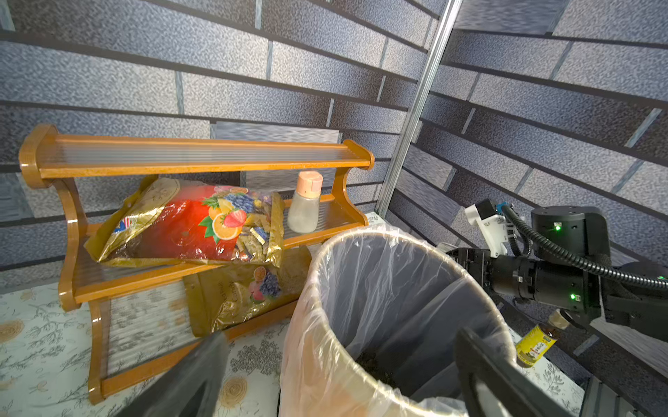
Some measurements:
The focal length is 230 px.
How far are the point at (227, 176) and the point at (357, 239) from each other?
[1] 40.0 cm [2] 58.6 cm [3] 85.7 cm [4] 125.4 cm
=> [1]
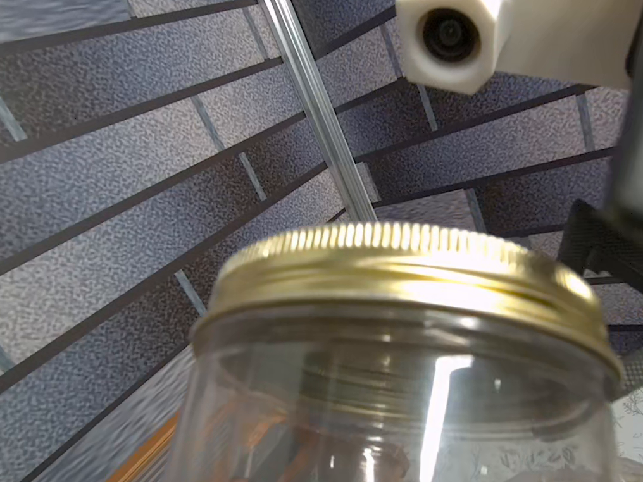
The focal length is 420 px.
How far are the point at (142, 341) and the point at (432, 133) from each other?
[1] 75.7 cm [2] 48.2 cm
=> [2]
